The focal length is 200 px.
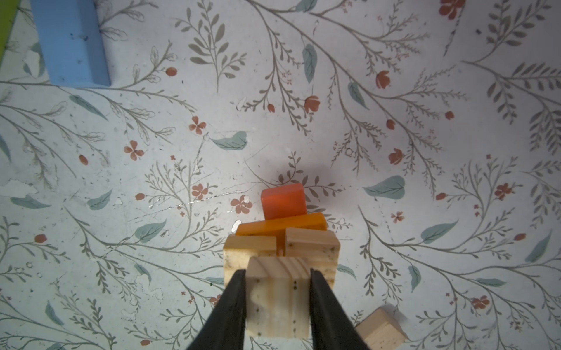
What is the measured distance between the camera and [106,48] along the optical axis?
138mm

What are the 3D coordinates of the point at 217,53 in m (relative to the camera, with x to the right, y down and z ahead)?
(-0.044, -0.078, 0.139)

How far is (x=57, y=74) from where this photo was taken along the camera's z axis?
129 mm

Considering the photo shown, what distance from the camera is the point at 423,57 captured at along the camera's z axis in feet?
0.458

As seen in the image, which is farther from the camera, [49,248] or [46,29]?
[49,248]

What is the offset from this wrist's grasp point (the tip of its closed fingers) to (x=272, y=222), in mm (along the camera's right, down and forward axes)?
(-3, -18, 35)

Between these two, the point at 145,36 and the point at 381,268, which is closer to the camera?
the point at 145,36

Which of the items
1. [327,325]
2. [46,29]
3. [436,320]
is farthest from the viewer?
[436,320]

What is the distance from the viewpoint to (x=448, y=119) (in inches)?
5.88

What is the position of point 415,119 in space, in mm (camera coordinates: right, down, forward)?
(104, -36, 149)

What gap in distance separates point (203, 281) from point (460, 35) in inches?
10.82

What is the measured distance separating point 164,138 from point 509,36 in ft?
0.850

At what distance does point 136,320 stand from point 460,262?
0.312 metres

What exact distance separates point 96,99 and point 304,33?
159mm

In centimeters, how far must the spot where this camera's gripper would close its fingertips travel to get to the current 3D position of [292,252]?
1.8

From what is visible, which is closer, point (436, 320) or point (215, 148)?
point (215, 148)

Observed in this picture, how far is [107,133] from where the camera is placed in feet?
0.497

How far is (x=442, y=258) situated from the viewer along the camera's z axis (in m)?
0.177

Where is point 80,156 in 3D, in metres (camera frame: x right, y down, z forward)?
(-0.157, -0.010, 0.156)

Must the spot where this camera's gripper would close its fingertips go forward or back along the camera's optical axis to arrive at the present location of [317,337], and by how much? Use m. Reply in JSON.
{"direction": "back", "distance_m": 0.019}

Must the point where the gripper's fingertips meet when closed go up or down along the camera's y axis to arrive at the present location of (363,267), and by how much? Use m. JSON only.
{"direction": "down", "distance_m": 0.033}

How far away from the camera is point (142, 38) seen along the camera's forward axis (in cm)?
13.7

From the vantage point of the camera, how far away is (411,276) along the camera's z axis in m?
0.182

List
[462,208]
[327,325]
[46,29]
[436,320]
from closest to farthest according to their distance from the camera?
[327,325]
[46,29]
[462,208]
[436,320]

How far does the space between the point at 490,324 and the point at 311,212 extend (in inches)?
8.50

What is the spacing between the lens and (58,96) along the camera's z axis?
0.478ft
